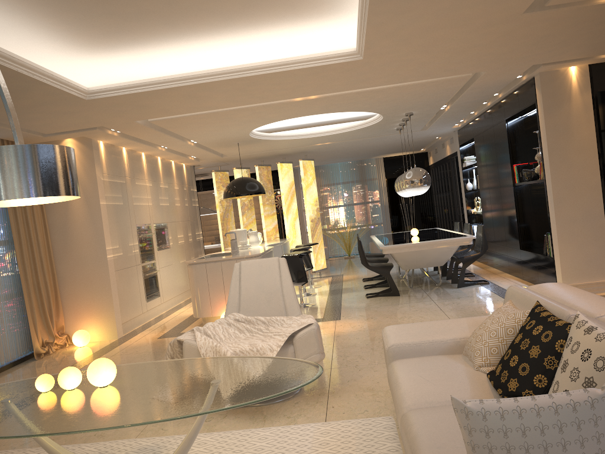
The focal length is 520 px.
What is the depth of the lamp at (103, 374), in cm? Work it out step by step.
Edges: (86, 372), (116, 372)
Physical size ≈ 15.5 cm
Apparent size = 116 - 86 = 30 px
Depth = focal length · physical size / apparent size = 520 · 15.5 / 30 = 268.7 cm
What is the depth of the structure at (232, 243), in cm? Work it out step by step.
Edges: (229, 231), (234, 252)
Physical size ≈ 31.0 cm
Apparent size = √((234 - 229)² + (252 - 231)²) = 22 px
Depth = focal length · physical size / apparent size = 520 · 31.0 / 22 = 732.7 cm
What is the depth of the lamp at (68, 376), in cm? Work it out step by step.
Edges: (57, 378), (82, 378)
Physical size ≈ 12.8 cm
Apparent size = 82 - 57 = 25 px
Depth = focal length · physical size / apparent size = 520 · 12.8 / 25 = 266.2 cm
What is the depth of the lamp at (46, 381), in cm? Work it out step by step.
Edges: (34, 383), (54, 383)
Physical size ≈ 10.4 cm
Apparent size = 54 - 34 = 20 px
Depth = focal length · physical size / apparent size = 520 · 10.4 / 20 = 270.4 cm
